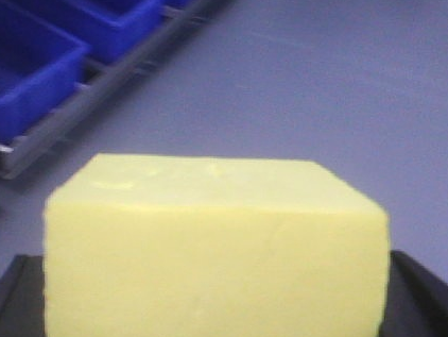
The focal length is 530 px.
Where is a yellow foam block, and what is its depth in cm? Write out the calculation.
Location: (217, 286)
Edge pixels: (47, 286), (385, 286)
Size in the image = 385 − 47 = 338 px
True size ≈ 5.6 cm
Depth = focal length × true size ÷ size in the image = 530 × 5.6 ÷ 338 = 8.8 cm
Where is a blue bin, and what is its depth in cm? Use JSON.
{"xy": [12, 67], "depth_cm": 161.2}
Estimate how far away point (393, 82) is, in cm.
209.0
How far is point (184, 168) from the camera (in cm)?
10.8
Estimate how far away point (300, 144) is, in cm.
176.1
